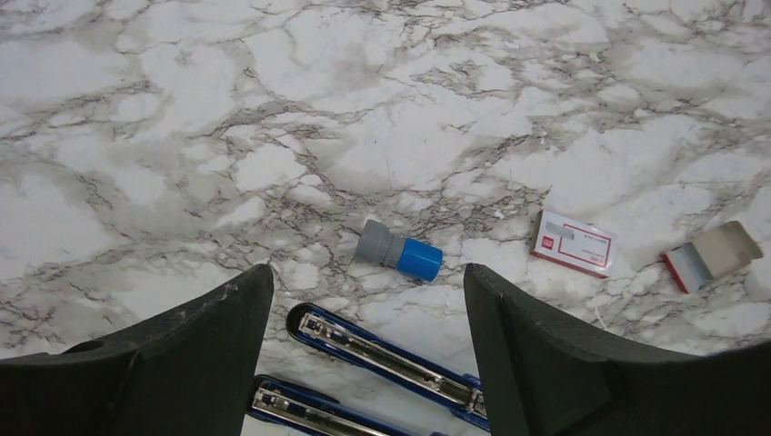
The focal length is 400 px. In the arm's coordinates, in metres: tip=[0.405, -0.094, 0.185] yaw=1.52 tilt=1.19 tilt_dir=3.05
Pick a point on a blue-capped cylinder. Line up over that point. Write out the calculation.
Blue-capped cylinder: pixel (400, 249)
Going straight down, the gripper lands at: (354, 312)
Error right in the picture: about 0.032 m
Error up in the picture: about 0.045 m
Picture right, in the arm's axes = (cos(yaw), sin(yaw)) = (cos(1.52), sin(1.52)) = (0.051, 0.999)
Picture up, in the arm's axes = (-sin(yaw), cos(yaw)) = (-0.999, 0.051)
Move = error right * picture right + error up * picture up = 0.032 * (0.051, 0.999) + 0.045 * (-0.999, 0.051) = (-0.043, 0.034) m
New position = tip + move = (0.405, -0.094) + (-0.043, 0.034) = (0.362, -0.060) m
Length of the move = sqrt((-0.043)^2 + 0.034^2) = 0.055 m
Lined up to begin with (within 0.02 m)? 0.055 >= 0.02, so no
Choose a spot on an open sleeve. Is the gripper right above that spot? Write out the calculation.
Open sleeve: pixel (714, 257)
Going straight down, the gripper lands at: (354, 312)
Error right in the picture: about 0.314 m
Error up in the picture: about 0.047 m
Picture right, in the arm's axes = (cos(yaw), sin(yaw)) = (cos(1.52), sin(1.52)) = (0.051, 0.999)
Picture up, in the arm's axes = (-sin(yaw), cos(yaw)) = (-0.999, 0.051)
Move = error right * picture right + error up * picture up = 0.314 * (0.051, 0.999) + 0.047 * (-0.999, 0.051) = (-0.031, 0.316) m
New position = tip + move = (0.405, -0.094) + (-0.031, 0.316) = (0.374, 0.222) m
Length of the move = sqrt((-0.031)^2 + 0.316^2) = 0.318 m
Lined up (within 0.02 m)? 0.318 >= 0.02, so no
